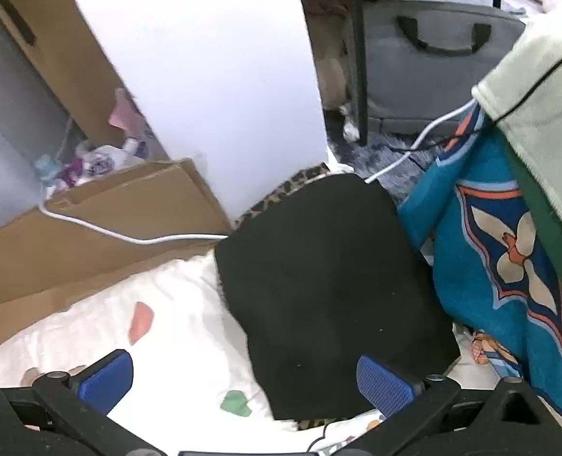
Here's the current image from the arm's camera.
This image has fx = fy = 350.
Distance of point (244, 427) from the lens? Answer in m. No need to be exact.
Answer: 0.48
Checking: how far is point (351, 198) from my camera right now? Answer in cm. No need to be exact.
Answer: 54
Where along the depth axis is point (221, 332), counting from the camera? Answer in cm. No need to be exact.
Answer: 58
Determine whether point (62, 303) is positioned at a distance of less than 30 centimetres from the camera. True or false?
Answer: False.
